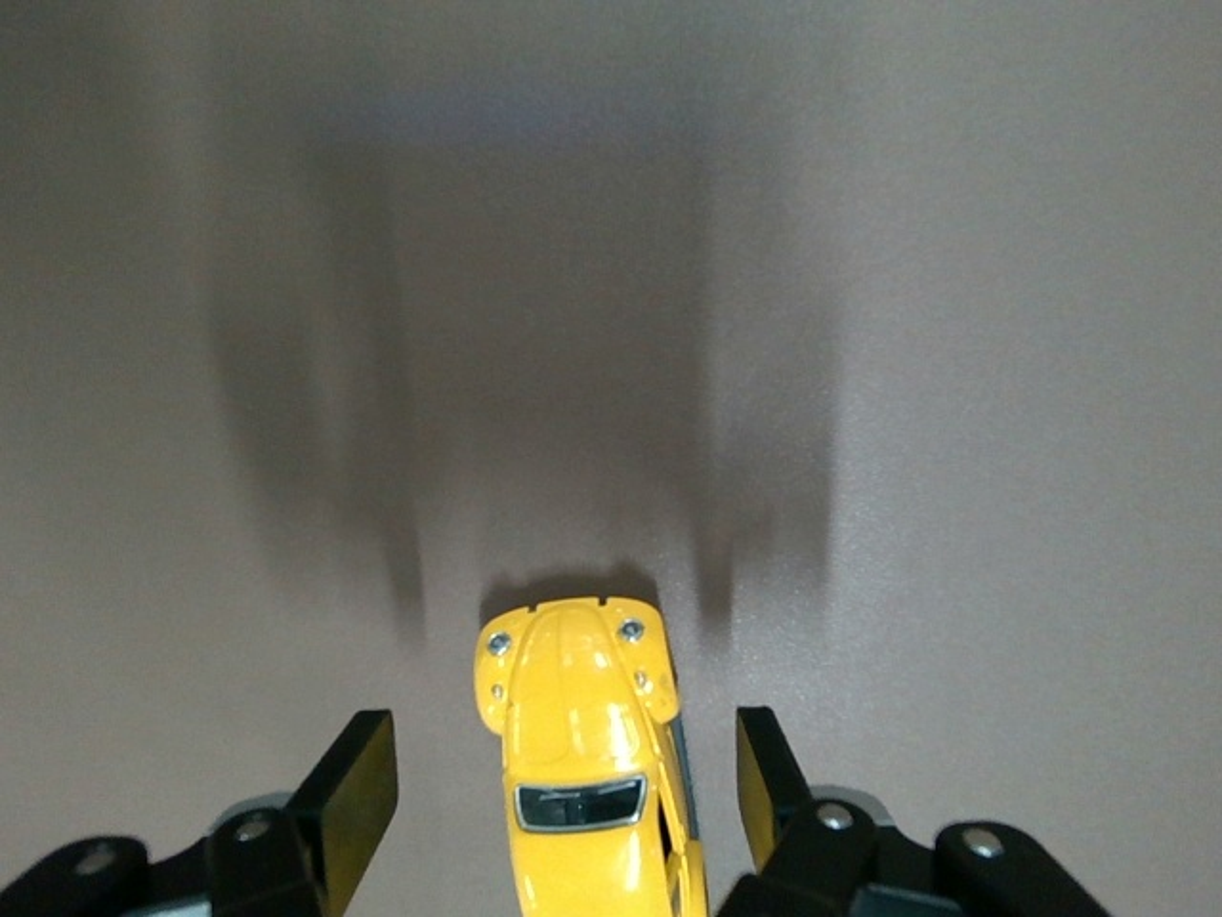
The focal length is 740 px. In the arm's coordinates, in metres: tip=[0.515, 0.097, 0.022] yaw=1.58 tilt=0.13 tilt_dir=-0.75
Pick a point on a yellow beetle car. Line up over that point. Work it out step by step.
Yellow beetle car: at (585, 747)
Where the gripper would land: (567, 730)
Offset right in the picture ≈ 0.005 m
Offset up in the picture ≈ 0.003 m
Picture right, in the arm's axes = (cos(yaw), sin(yaw)) = (cos(1.58), sin(1.58)) = (-0.009, 1.000)
Picture up, in the arm's axes = (-sin(yaw), cos(yaw)) = (-1.000, -0.009)
Move = offset right · picture right + offset up · picture up = 0.005 · (-0.009, 1.000) + 0.003 · (-1.000, -0.009) = (-0.003, 0.005) m
Target = tip + move = (0.515, 0.097) + (-0.003, 0.005) = (0.512, 0.102) m
Length of the move = √((-0.003)² + 0.005²) = 0.006 m
Lined up before the move (within 0.02 m)? 0.006 < 0.02, so yes
